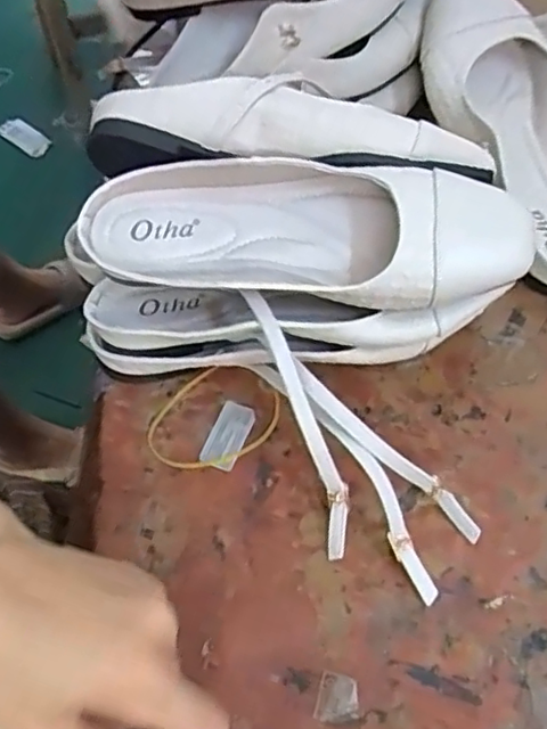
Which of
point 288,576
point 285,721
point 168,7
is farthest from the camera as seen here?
point 168,7

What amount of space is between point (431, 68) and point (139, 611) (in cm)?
38.2

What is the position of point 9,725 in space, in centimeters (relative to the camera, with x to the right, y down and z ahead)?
(-9.7, 13.2, 25.7)

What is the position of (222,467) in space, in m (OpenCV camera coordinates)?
(-0.028, 0.057, 0.386)

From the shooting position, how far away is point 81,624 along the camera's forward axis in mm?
261

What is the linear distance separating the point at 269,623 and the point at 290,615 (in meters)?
0.011

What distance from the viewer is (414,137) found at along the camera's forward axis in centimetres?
38.5

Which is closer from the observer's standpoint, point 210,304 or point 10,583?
point 10,583

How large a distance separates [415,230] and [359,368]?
0.322 ft

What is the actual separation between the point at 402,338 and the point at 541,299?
124 mm

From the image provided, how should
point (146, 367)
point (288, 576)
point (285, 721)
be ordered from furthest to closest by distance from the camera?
point (146, 367) > point (288, 576) > point (285, 721)

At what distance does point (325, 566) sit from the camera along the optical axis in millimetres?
357

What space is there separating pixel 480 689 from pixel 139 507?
19.0 cm

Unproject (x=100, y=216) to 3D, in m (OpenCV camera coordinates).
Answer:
(-0.096, -0.082, 0.389)

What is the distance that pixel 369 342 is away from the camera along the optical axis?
36.9 centimetres

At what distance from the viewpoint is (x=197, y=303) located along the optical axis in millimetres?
401

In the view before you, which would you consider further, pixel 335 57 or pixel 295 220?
pixel 335 57

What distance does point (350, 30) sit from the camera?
456mm

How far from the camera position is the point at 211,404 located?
40.8cm

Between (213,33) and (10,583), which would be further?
(213,33)

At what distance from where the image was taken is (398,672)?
33.0 cm

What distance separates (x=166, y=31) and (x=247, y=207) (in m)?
0.289

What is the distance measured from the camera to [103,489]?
0.380 meters
